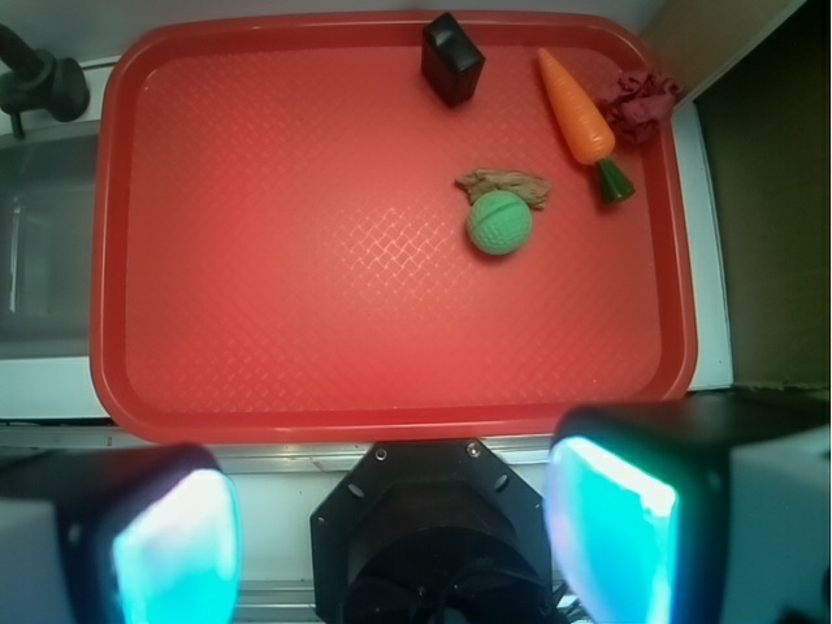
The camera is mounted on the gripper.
How far is the brown scrap seen at (507, 186) away from the red tray seen at (260, 403)? Measure in millimetres. Digits only.
222

Ignore everything else; how wide is the green knitted ball? Measure in millimetres. Digits only.
41

what depth is the orange toy carrot at
Measure in millimetres. Digits only.
292

will need to grip the black box, how wide is it
Measure in millimetres. Digits only.
53

